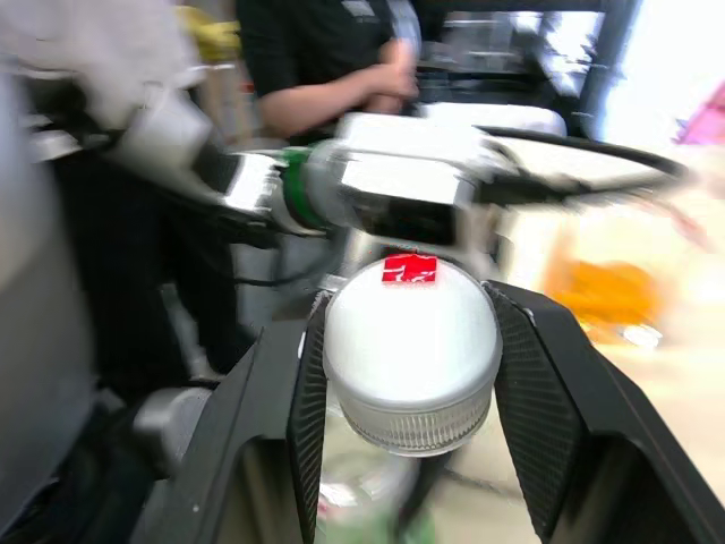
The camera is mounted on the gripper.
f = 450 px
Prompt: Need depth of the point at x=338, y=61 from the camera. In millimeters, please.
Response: Estimated at 939 mm.

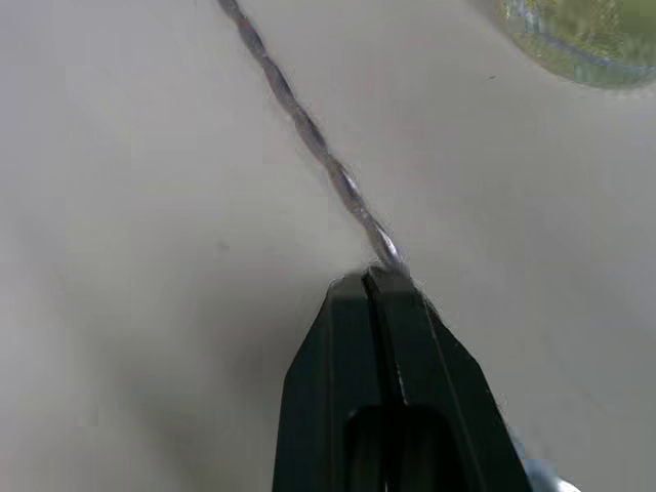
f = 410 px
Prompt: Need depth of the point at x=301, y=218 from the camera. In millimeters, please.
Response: Estimated at 116 mm.

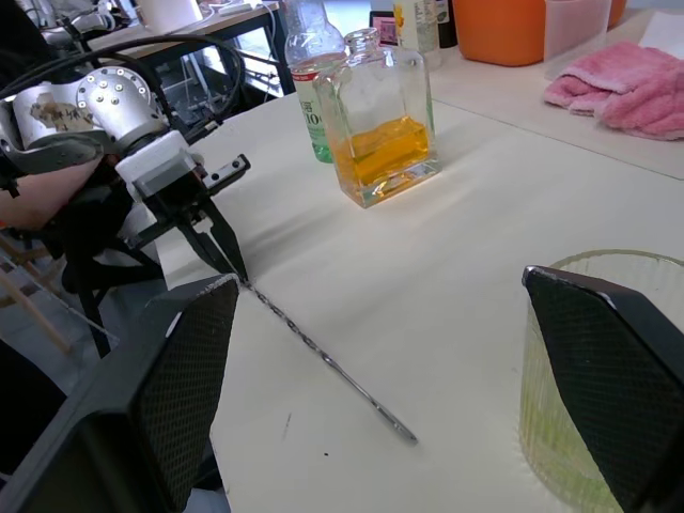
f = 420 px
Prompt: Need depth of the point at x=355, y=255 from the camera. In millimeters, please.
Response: Estimated at 348 mm.

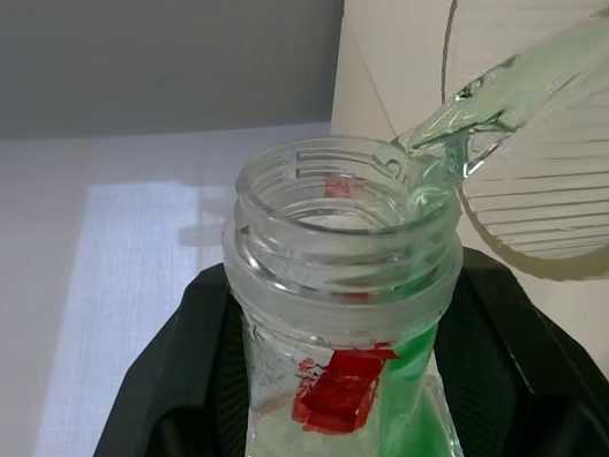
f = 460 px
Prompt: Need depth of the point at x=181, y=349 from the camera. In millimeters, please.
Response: Estimated at 63 mm.

